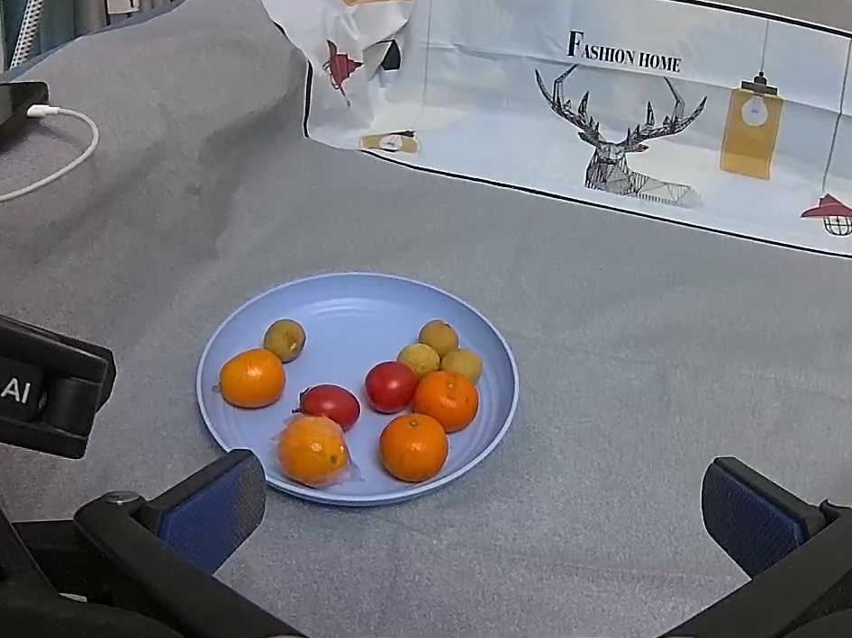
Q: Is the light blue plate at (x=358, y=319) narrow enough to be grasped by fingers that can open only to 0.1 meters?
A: nope
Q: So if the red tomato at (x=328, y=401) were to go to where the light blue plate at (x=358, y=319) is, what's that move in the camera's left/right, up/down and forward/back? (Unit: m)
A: 0.001 meters right / 0.044 meters up / 0.087 meters forward
